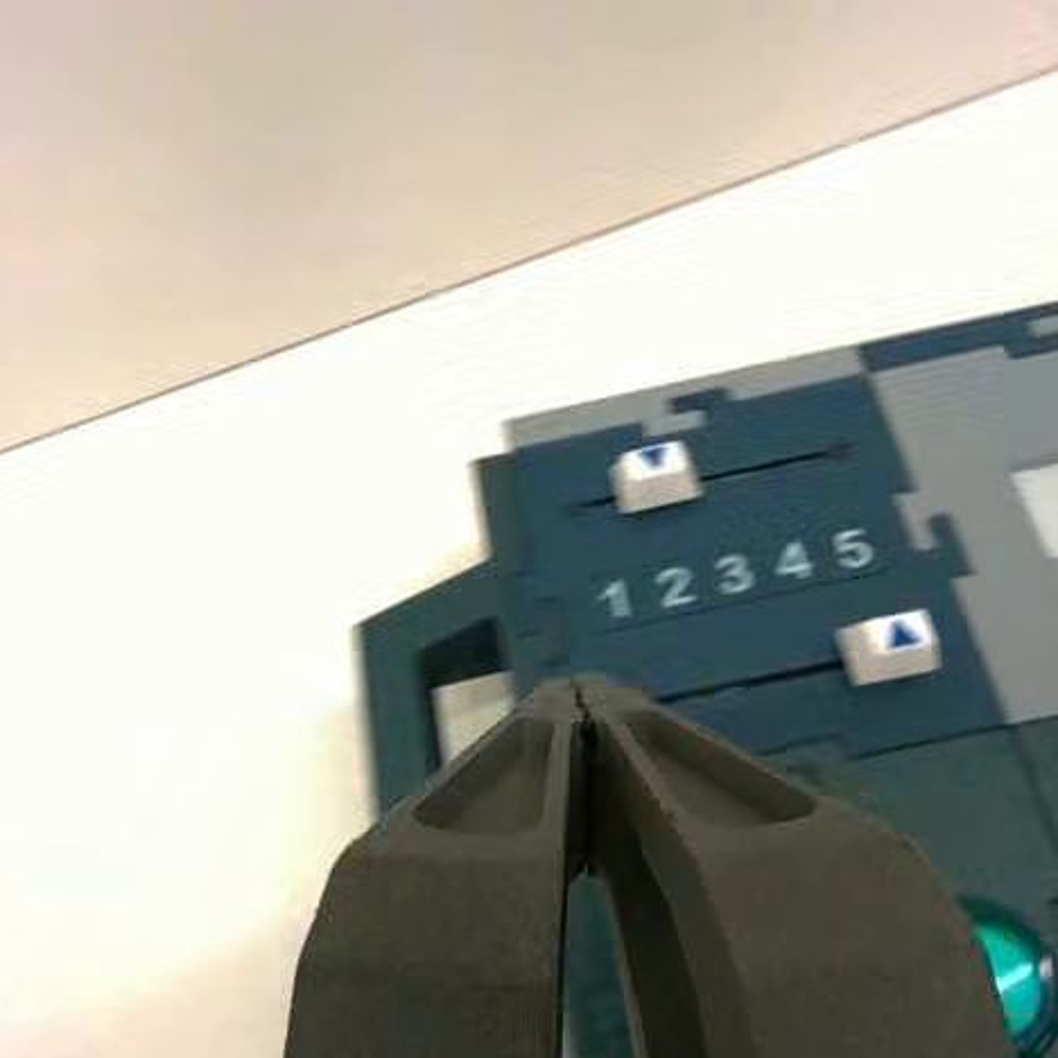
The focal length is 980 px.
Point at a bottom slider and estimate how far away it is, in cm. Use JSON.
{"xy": [891, 645], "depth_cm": 21.6}
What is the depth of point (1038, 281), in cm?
37.1
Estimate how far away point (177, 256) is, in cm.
35.4
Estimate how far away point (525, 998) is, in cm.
6.9
